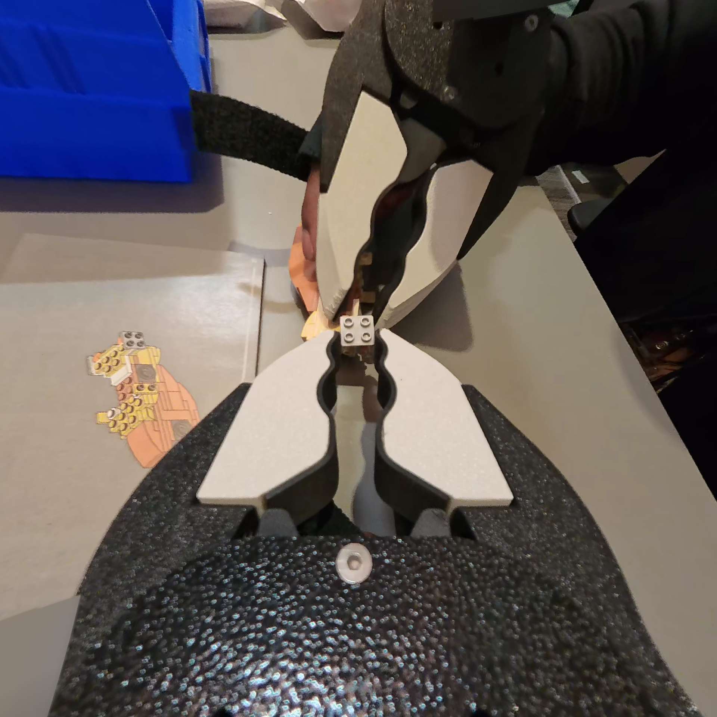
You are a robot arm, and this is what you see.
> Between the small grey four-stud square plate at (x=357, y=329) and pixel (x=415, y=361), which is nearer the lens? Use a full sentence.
Of pixel (x=415, y=361) and the small grey four-stud square plate at (x=357, y=329), the one in front from the camera's view is pixel (x=415, y=361).
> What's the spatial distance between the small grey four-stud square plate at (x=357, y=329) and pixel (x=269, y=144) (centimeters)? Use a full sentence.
distance from the small grey four-stud square plate at (x=357, y=329) to pixel (x=269, y=144) is roughly 9.8 cm
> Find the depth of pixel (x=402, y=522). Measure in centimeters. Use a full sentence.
The range from the camera to pixel (x=402, y=522) is 14.5 cm.
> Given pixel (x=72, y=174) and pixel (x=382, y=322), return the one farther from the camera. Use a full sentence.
Of pixel (x=72, y=174) and pixel (x=382, y=322), the one with the larger depth is pixel (x=72, y=174).
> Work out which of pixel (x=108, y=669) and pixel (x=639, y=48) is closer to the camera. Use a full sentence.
Looking at pixel (x=108, y=669) and pixel (x=639, y=48), the camera sits closer to pixel (x=108, y=669).
